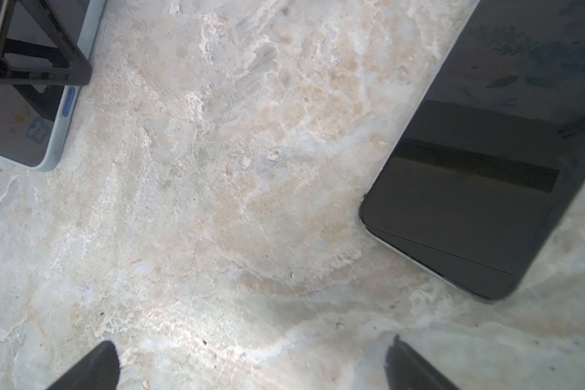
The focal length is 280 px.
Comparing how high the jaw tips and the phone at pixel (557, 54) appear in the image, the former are lower.
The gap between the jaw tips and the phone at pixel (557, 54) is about 0.174 m.
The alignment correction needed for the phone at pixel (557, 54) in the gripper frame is 0.134 m to the right and 0.086 m up.
